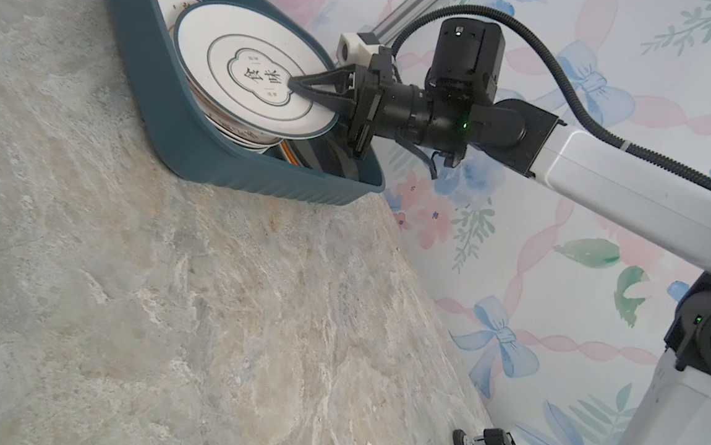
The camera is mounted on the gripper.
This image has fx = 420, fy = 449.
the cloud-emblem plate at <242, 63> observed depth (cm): 43.3
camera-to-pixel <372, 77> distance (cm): 43.4
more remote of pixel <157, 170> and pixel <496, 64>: pixel <496, 64>
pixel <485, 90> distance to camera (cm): 45.7
